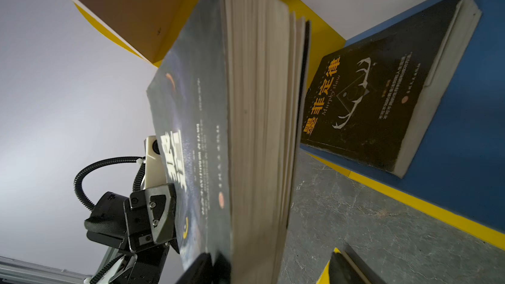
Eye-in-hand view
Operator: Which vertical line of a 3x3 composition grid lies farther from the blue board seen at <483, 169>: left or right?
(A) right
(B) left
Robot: (B) left
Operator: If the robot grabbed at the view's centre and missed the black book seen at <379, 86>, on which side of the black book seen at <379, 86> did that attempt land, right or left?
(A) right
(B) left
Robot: (B) left
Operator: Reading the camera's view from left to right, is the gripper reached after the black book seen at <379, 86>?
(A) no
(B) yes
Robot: (A) no
